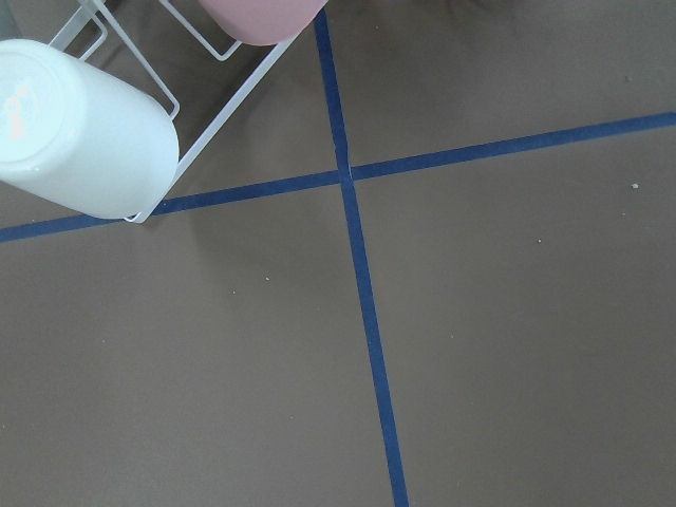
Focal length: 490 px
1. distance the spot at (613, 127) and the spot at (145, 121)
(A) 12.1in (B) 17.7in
A
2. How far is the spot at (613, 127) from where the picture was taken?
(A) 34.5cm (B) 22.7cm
A
